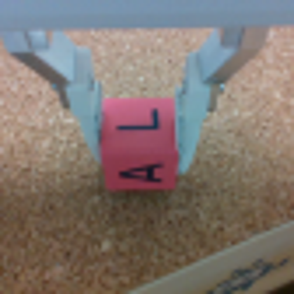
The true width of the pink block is 3.3 cm.
